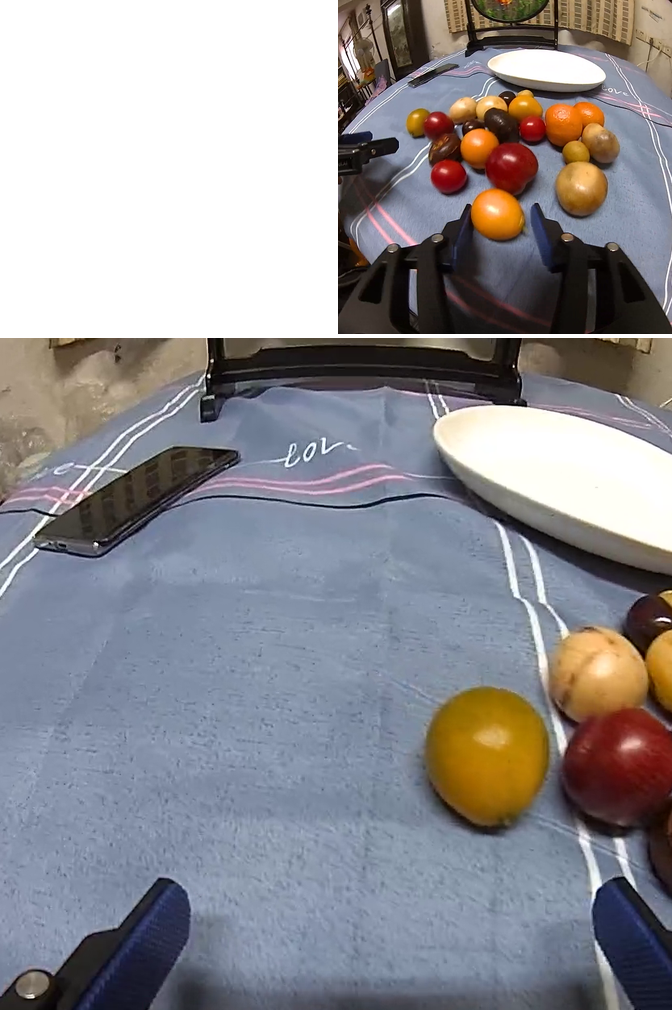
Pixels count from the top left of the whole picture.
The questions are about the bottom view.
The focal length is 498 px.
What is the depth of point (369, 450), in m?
0.335
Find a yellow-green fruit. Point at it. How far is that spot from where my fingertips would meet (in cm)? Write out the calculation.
Where the fingertips would meet: at (387, 868), depth ≈ 13.1 cm
Yellow-green fruit: at (487, 755), depth ≈ 13.5 cm
Forward = object depth - fingertip depth = 13.5 - 13.1 = 0.4 cm
Right of the fingertips ≈ 2.7 cm
Down from the fingertips ≈ -3.0 cm
Distance = √(forward² + right² + down²) = √(0.4² + 2.7² + (-3.0)²) = 4.1 cm
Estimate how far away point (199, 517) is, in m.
0.264
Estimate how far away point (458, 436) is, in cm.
32.0
